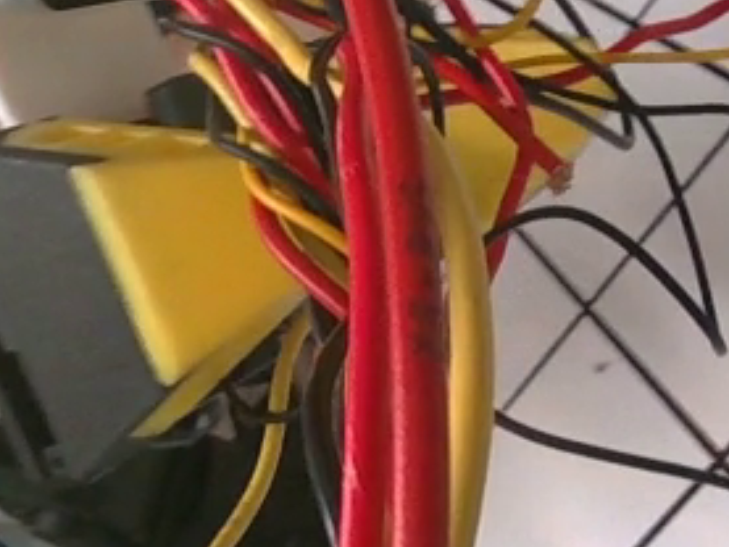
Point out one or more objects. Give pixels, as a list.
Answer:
- cables (403, 382)

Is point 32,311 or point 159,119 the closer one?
point 32,311

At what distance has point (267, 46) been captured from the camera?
14.7 cm

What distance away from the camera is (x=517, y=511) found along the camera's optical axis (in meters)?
0.383

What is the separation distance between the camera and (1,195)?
0.531 ft

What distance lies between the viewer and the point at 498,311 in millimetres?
452

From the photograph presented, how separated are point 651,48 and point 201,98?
0.908 feet

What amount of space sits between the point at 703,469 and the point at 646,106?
17.0cm

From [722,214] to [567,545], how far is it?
0.424 ft

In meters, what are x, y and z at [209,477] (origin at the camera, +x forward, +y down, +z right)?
(0.456, 0.090, -0.069)

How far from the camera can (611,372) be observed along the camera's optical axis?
37.6 cm

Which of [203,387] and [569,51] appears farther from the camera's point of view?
[569,51]

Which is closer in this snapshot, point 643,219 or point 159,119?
point 159,119

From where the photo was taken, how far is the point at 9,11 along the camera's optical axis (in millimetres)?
225

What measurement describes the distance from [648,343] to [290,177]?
0.253m

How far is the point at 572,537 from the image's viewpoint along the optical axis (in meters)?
0.354

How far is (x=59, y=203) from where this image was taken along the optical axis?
155 millimetres

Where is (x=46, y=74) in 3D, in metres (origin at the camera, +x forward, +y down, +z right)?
(0.230, -0.042, -0.069)
